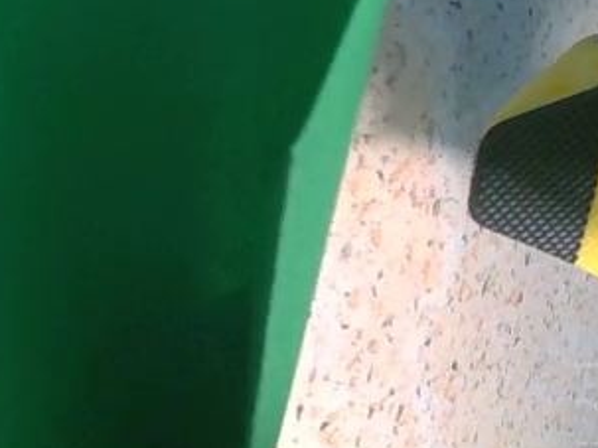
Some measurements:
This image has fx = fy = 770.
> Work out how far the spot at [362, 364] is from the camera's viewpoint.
136 millimetres
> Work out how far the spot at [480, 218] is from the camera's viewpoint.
125 millimetres
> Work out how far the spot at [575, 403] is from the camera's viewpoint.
272 millimetres
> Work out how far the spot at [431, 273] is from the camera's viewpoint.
155 millimetres
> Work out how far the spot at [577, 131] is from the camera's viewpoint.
119 millimetres
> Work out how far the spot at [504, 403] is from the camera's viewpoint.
205 millimetres
